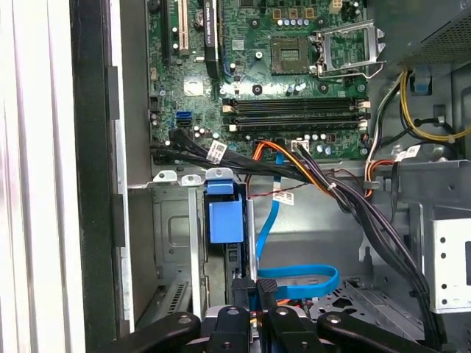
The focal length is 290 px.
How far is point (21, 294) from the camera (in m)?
0.342
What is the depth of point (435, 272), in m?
0.187
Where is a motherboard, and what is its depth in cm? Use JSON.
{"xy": [236, 80], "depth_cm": 32.9}
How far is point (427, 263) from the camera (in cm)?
19.5
